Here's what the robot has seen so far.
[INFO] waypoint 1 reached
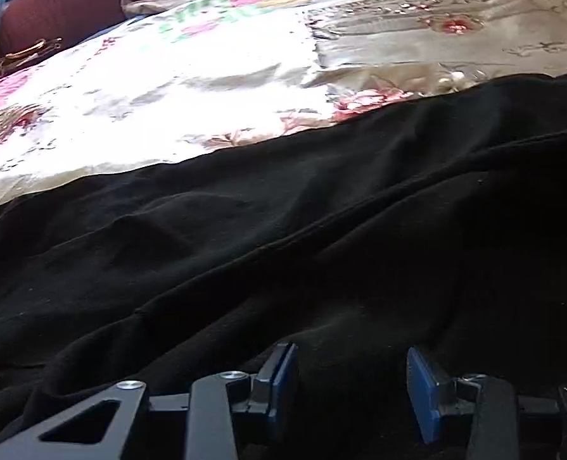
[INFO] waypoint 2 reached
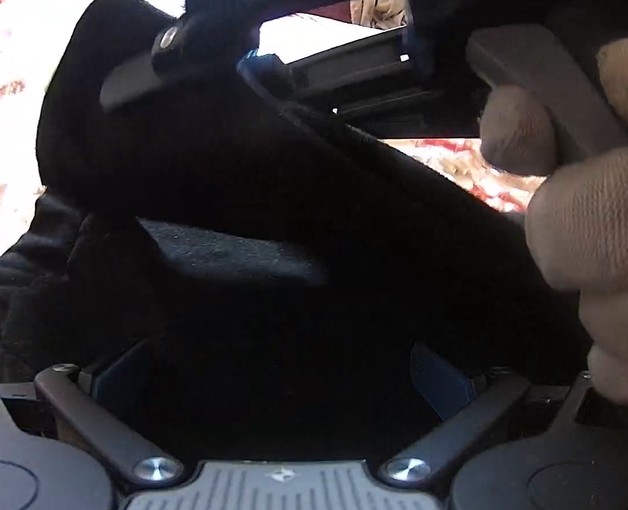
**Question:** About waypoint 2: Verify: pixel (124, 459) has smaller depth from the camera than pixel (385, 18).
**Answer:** Yes

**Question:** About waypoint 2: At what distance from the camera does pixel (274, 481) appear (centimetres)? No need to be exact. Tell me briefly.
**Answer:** Pixel (274, 481) sits about 6cm away.

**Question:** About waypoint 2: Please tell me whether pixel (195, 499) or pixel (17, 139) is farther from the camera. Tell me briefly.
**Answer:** Pixel (17, 139) is the farther one.

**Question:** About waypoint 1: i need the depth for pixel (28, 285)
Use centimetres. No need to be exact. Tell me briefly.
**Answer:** Maybe 30cm.

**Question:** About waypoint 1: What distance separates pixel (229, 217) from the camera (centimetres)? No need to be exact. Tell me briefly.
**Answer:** 32cm from the camera.

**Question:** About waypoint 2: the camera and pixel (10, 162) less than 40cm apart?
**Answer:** Yes

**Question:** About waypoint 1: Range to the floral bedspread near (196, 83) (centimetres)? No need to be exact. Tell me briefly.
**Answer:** It's 59cm away.

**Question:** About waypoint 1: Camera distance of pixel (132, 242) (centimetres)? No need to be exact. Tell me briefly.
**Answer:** It's about 30cm away.

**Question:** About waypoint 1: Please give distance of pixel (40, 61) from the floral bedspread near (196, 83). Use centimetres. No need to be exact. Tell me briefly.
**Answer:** The distance is about 154cm.

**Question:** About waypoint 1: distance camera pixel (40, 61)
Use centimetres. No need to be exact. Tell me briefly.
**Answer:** 171cm.

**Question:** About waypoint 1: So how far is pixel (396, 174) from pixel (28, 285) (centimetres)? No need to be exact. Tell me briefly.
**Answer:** About 27cm apart.

